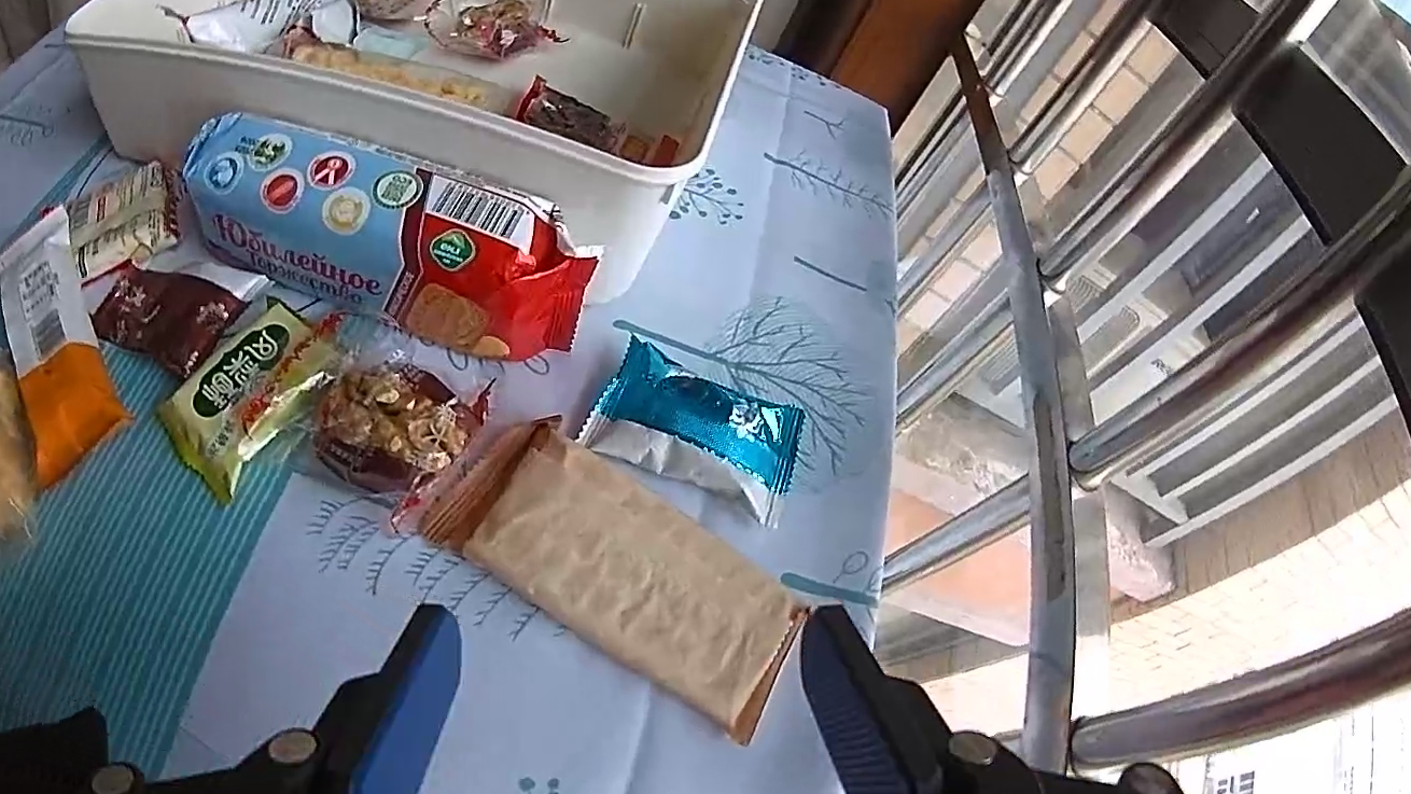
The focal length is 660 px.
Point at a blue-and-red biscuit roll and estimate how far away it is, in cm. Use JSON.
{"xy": [381, 241], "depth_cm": 20.2}
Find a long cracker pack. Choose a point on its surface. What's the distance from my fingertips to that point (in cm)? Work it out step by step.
Where the fingertips would meet: at (634, 625), depth ≈ 12.9 cm
Long cracker pack: at (629, 565), depth ≈ 21.7 cm
Forward = object depth − fingertip depth = 21.7 − 12.9 = 8.8 cm
Right of the fingertips ≈ -0.1 cm
Down from the fingertips ≈ 0.4 cm
Straight-line distance = √(forward² + right² + down²) = √(8.8² + (-0.1)² + 0.4²) = 8.8 cm
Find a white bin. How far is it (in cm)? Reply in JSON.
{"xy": [414, 123], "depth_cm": 19.9}
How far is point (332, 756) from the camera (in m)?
0.07
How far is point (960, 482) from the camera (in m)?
1.13
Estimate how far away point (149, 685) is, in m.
0.17
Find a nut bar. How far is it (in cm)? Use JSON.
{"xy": [392, 425], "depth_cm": 20.1}
